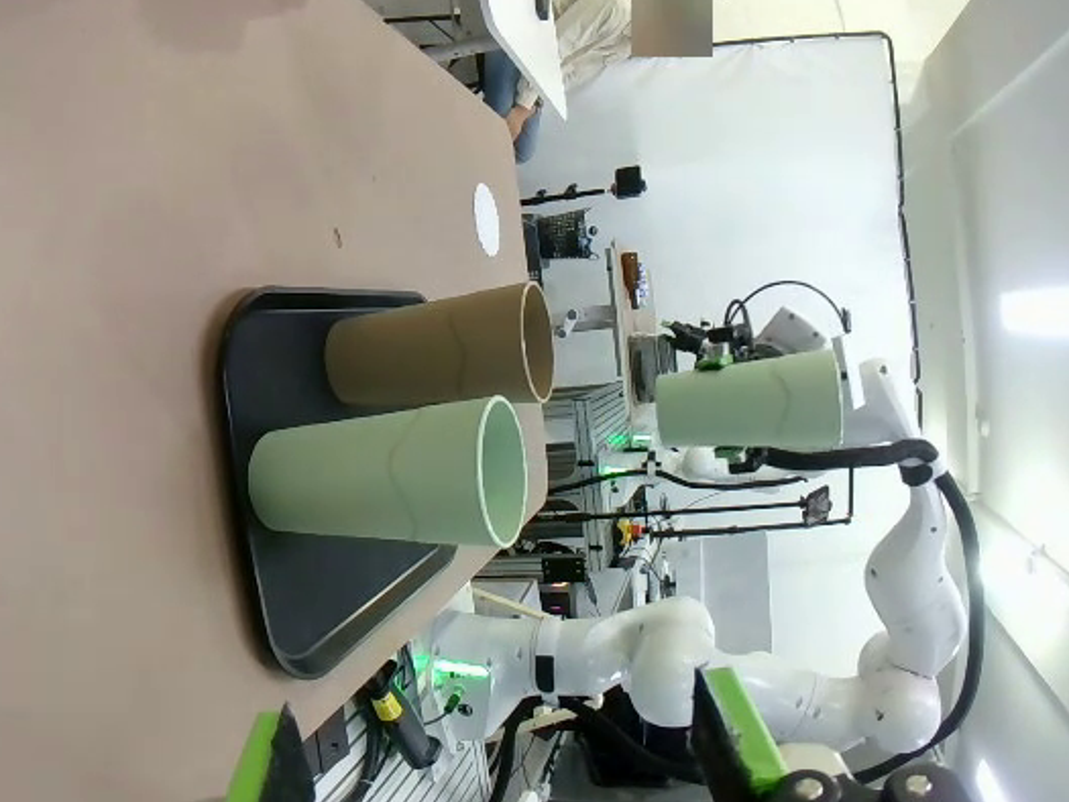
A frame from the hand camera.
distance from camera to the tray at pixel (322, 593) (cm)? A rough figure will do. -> 52 cm
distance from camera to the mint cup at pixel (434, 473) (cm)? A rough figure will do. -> 38 cm
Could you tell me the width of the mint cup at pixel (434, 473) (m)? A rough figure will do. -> 0.07 m
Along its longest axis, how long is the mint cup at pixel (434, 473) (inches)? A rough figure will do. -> 7 in
